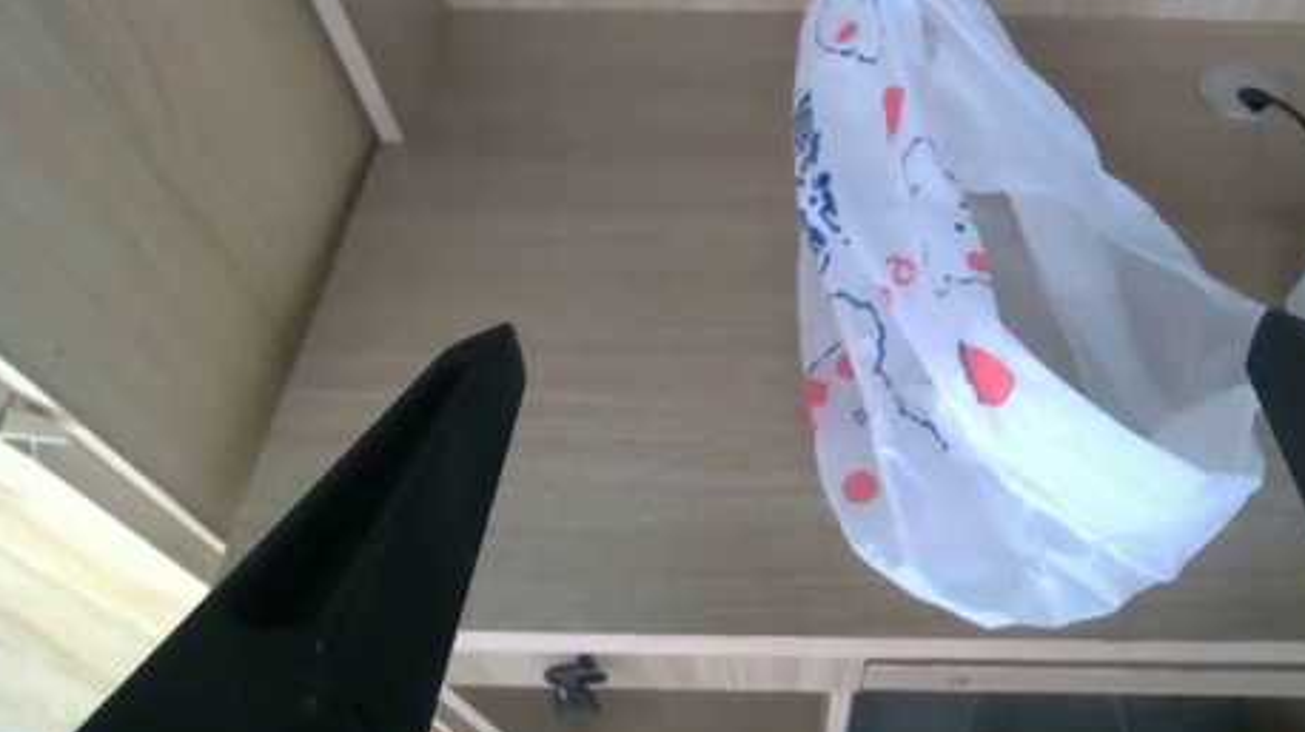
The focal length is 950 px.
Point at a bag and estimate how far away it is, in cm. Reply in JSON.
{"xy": [1089, 434], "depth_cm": 37.0}
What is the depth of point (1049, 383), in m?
0.368
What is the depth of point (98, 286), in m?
0.416
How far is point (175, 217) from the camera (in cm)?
45.9
